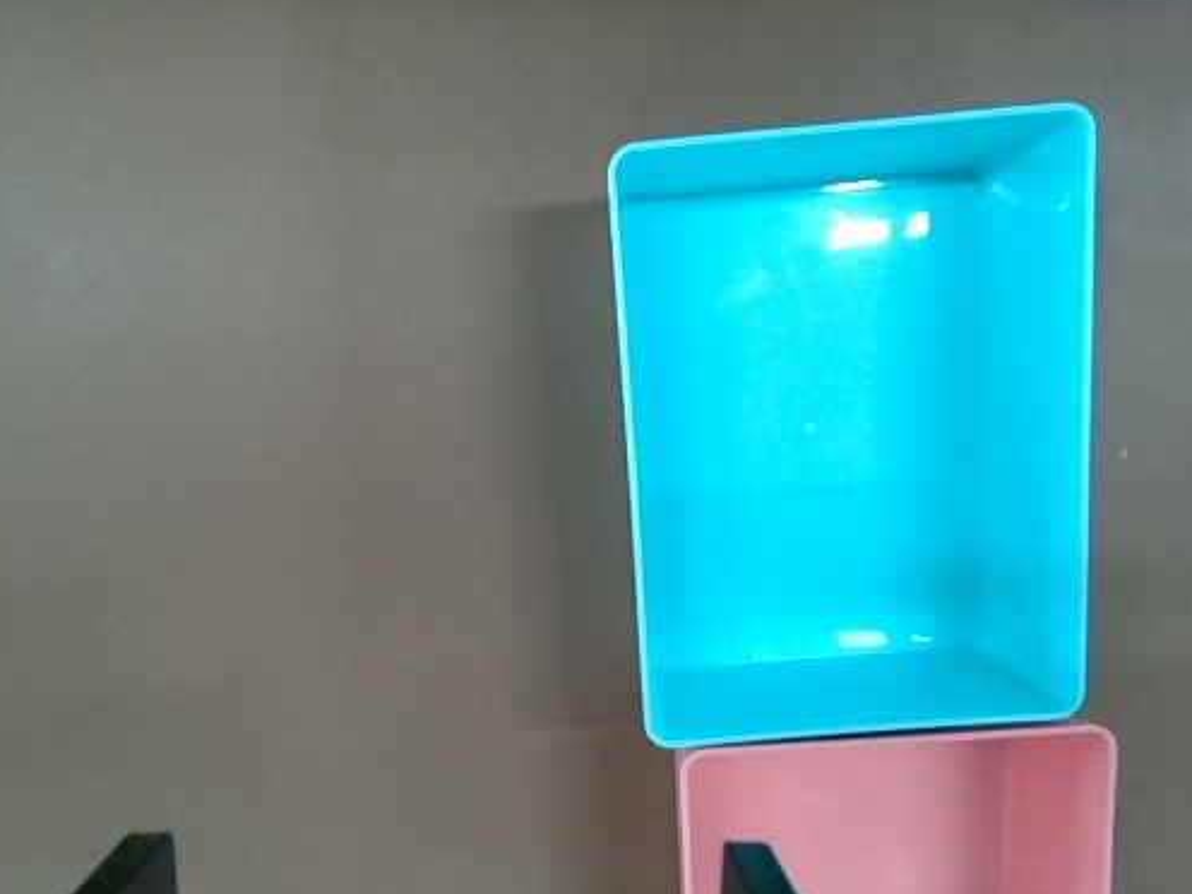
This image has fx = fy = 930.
is the blue bin at (856, 308) thinner than 47 centimeters across
Write 1 for yes and 0 for no. -> 1
distance camera the blue bin at (856, 308)
Report lengths in cm. Just the number. -> 56.9
For this image, determine the depth of the pink bin at (948, 854). Report lengths in cm. Just the number. -> 62.5
